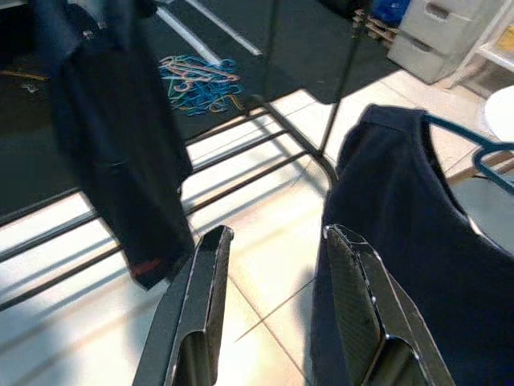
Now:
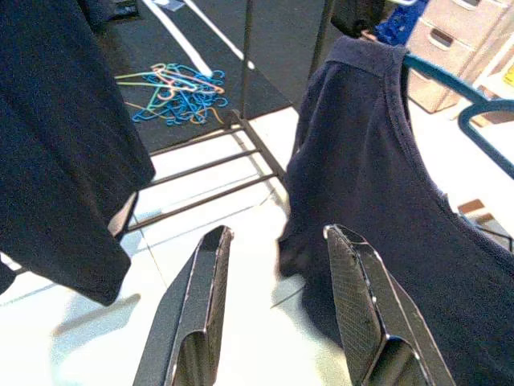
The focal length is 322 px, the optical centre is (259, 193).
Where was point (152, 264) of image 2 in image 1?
hidden
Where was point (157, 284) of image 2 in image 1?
hidden
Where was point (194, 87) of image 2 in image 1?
[208, 77]
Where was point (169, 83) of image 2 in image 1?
[182, 75]
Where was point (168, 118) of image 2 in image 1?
[188, 109]
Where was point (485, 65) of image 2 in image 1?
[480, 33]
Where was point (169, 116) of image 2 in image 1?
[189, 107]
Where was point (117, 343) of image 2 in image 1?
hidden
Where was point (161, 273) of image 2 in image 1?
hidden
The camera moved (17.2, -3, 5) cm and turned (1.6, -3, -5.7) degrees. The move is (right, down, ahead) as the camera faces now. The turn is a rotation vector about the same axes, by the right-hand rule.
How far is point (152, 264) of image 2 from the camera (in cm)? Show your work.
In image 1: hidden, so can't triangulate
Estimated depth ≈ 92.8 cm
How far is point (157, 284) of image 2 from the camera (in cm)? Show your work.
In image 1: hidden, so can't triangulate
Estimated depth ≈ 90.0 cm
